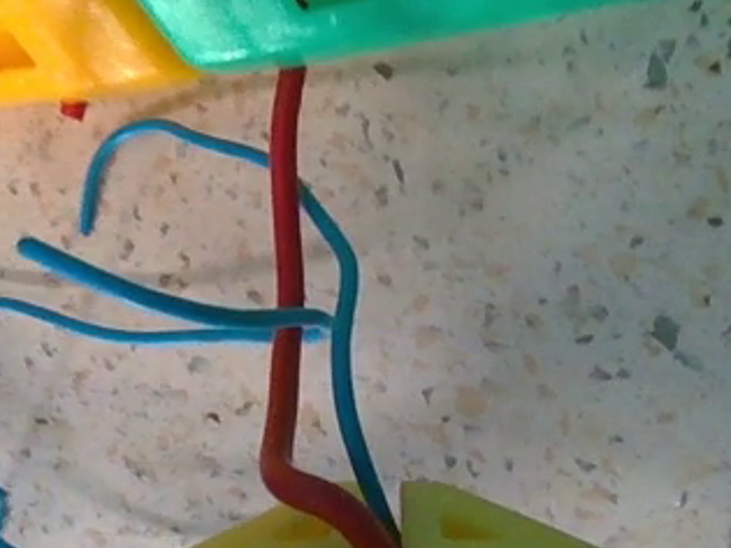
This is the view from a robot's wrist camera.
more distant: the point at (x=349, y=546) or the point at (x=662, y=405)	The point at (x=662, y=405).
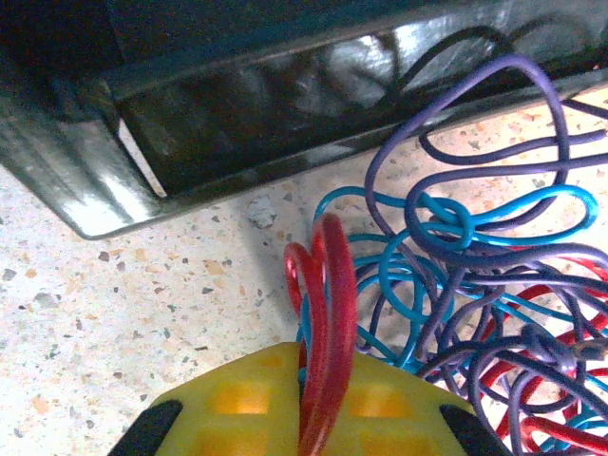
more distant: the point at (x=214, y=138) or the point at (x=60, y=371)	The point at (x=60, y=371).
